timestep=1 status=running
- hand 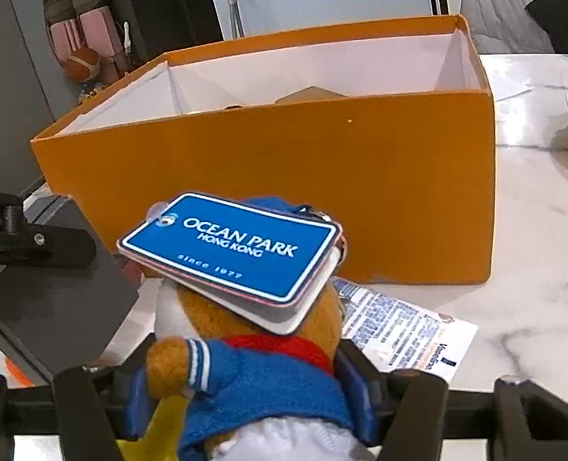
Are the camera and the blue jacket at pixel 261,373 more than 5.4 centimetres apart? yes
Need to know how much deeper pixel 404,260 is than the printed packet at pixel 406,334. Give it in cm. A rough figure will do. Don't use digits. four centimetres
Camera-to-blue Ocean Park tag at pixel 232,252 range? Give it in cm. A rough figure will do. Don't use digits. thirteen centimetres
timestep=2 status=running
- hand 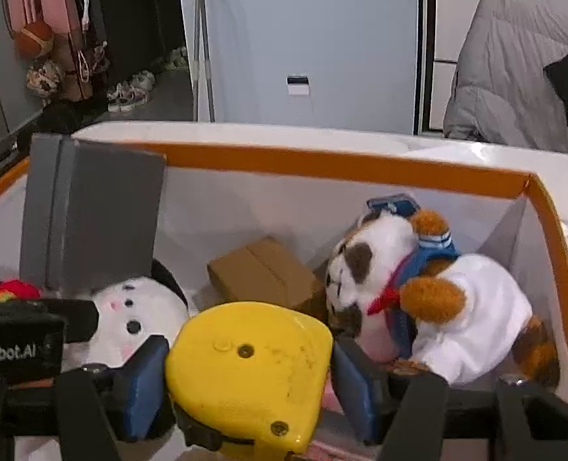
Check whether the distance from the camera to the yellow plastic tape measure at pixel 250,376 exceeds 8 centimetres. yes
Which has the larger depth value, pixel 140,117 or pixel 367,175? pixel 140,117
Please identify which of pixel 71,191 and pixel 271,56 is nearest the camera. pixel 71,191
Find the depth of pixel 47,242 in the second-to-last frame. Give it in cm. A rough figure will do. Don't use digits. eighteen centimetres
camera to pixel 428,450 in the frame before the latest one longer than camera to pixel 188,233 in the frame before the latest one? no
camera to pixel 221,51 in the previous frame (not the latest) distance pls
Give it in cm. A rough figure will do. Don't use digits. forty-five centimetres
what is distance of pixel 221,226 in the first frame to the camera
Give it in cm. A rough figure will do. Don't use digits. thirteen centimetres
